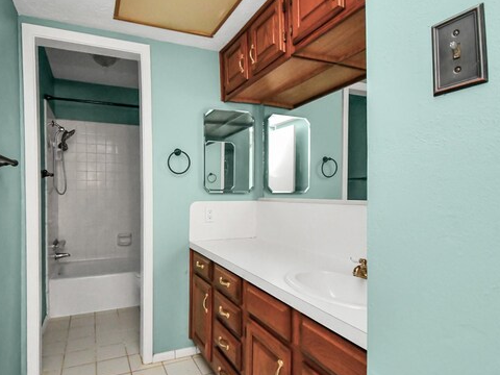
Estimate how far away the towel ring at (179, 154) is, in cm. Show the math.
Opposite edges: (178, 148), (178, 175)
Real size ≈ 18.9 cm
Size in pixels = 175 - 148 = 27 px
Focal length ≈ 300 px
Depth = focal length * real size / size in pixels = 300 * 18.9 / 27 = 210.0 cm
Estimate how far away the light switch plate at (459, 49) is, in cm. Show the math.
Opposite edges: (482, 3), (434, 95)
Real size ≈ 15.9 cm
Size in pixels = sqrt((482 - 434)^2 + (95 - 3)^2) = 104 px
Depth = focal length * real size / size in pixels = 300 * 15.9 / 104 = 45.9 cm
